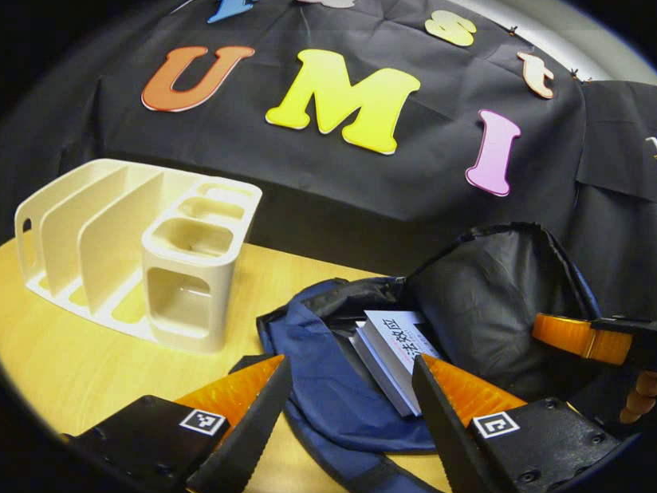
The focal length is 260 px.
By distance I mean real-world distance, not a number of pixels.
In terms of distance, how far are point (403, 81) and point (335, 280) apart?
0.64 m

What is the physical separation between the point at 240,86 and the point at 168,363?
0.70m

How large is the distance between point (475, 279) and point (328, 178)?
1.526ft

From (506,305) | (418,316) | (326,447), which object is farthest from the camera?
(418,316)

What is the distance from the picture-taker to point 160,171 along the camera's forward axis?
0.35m

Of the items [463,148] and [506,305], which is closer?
[506,305]

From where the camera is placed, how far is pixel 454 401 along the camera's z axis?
0.07 m

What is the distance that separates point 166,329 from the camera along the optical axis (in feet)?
0.75

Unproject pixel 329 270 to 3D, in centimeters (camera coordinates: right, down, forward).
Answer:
(0.3, 6.9, 64.8)

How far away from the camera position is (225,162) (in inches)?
22.56

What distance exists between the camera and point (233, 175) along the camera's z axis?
585mm

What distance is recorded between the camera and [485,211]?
0.63 meters

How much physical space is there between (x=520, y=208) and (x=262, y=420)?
0.85 metres

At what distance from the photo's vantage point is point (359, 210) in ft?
2.10

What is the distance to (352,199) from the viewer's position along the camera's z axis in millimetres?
633

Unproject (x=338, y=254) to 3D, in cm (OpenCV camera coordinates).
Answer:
(2.7, 2.3, 68.5)

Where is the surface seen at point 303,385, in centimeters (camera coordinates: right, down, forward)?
(-3.2, 16.7, 23.1)

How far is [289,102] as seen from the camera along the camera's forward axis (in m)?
0.55

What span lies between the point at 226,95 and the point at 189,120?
123 mm

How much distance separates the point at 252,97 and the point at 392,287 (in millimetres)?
618

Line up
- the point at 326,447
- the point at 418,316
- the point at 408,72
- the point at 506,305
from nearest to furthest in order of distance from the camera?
the point at 326,447 → the point at 506,305 → the point at 418,316 → the point at 408,72

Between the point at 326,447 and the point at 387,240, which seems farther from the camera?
the point at 387,240

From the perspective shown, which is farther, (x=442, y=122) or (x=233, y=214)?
(x=442, y=122)
